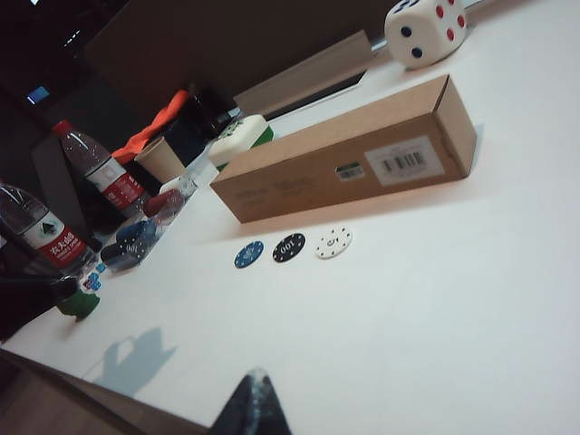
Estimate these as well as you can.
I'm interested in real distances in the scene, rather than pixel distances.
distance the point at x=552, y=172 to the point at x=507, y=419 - 0.180 m
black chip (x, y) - x=290, y=247
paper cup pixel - x=163, y=158
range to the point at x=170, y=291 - 0.502 m
